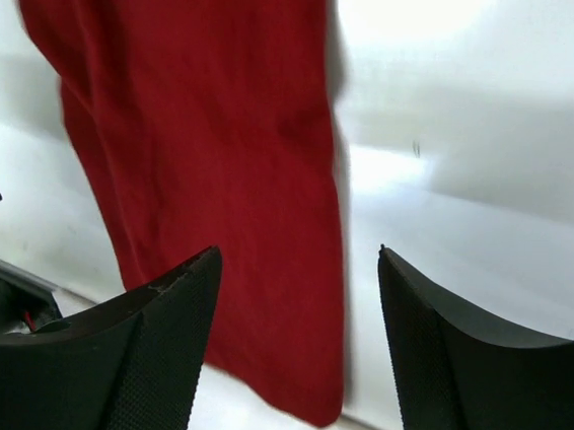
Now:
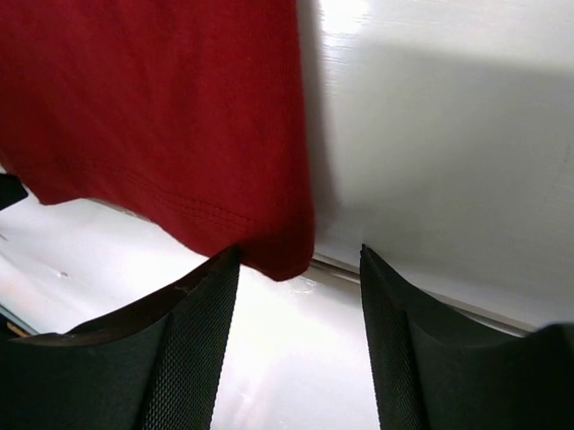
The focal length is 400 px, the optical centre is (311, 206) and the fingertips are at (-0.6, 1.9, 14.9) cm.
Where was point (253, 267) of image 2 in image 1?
[291, 412]
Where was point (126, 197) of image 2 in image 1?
[227, 362]
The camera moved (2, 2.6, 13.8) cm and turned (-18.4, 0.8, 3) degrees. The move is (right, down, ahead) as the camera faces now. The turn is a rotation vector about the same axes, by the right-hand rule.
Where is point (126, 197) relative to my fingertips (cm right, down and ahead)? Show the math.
Match in image 1: (227, 362)
Lens distortion: small
With the camera's turn undone = (227, 362) rotated by (18.4, -0.8, -3) degrees = (232, 231)
Parallax in x = 232 - 126 = 106 px
Pixels from centre = 232 - 311 = -79 px
Depth = (focal length * move right - pixels from centre * move ahead) / parallax = (400 * 2 - (-79) * 13.8) / 106 = (800 - (-1090.2)) / 106 = 1890.2 / 106 = 17.8 cm
Right of the camera = (x - centre x) * depth / focal length = (126 - 311) * 17.8 / 400 = -8.2 cm
Down from the camera = (y - centre y) * depth / focal length = (197 - 206) * 17.8 / 400 = -0.4 cm
Offset = (right, down, depth) - fingertips = (-8.2, -0.4, 17.8) - (-0.6, 1.9, 14.9) = (-7.6, -2.3, 2.9) cm
Between the fingers? no
